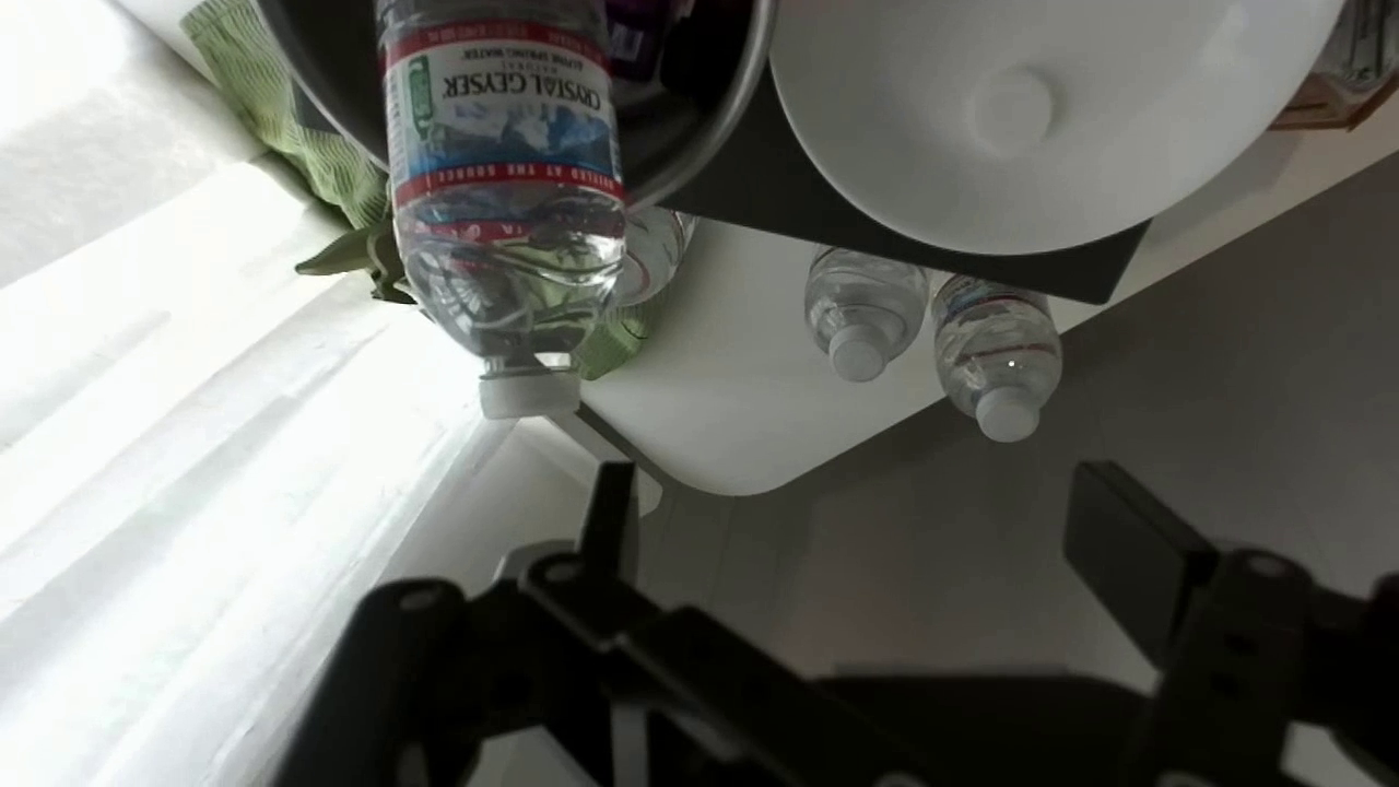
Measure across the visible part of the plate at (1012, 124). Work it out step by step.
True size ~ 15.1 cm
Opposite edges: (792, 127), (1266, 127)
Size in the image = 1266 - 792 = 474 px
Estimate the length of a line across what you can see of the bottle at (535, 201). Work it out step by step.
True size ~ 6.0 cm
Opposite edges: (394, 212), (622, 195)
Size in the image = sqrt((622 - 394)**2 + (212 - 195)**2) = 229 px
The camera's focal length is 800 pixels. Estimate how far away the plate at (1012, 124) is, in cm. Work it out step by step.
Distance from the camera = focal length * true size / size in the image = 800 * 15.1 / 474 = 25.5 cm
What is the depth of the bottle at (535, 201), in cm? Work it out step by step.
Distance from the camera = focal length * true size / size in the image = 800 * 6.0 / 229 = 21.0 cm
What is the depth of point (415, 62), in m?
0.198
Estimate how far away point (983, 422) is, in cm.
39.2
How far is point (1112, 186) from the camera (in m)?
0.284
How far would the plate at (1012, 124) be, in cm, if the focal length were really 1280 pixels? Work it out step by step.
Distance from the camera = focal length * true size / size in the image = 1280 * 15.1 / 474 = 40.8 cm
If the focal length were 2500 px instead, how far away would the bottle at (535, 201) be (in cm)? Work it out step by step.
Distance from the camera = focal length * true size / size in the image = 2500 * 6.0 / 229 = 65.5 cm
